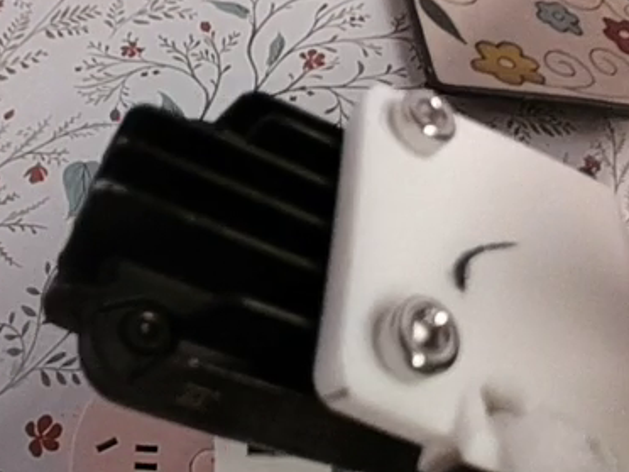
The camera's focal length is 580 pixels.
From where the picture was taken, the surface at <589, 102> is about 31 cm away.
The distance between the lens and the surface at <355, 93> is 31 cm.
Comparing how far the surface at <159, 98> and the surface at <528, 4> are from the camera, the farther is the surface at <528, 4>.
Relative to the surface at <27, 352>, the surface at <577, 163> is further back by 9 cm.
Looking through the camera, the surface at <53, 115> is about 28 cm away.
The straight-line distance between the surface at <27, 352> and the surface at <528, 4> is 38 cm.
